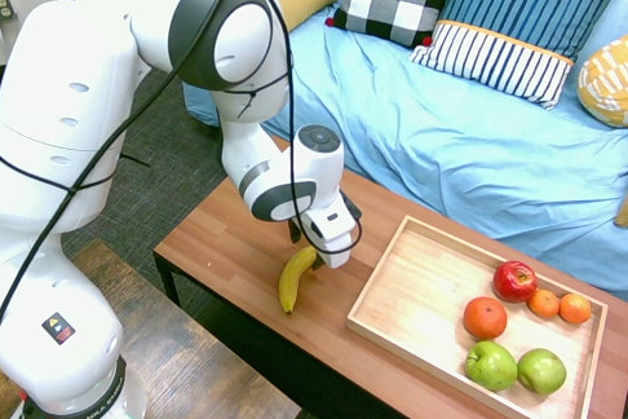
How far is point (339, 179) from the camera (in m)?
0.866
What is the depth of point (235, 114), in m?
0.655
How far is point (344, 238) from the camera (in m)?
0.919
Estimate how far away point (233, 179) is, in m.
0.857
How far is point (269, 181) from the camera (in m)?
0.812
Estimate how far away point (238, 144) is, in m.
0.831
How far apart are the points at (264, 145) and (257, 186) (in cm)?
8.3
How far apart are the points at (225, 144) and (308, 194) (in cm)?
15.4
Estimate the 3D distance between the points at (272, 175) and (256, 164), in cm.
3.4
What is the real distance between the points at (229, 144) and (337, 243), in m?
0.267
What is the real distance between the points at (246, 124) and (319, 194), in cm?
22.3
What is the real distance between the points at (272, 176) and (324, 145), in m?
0.096
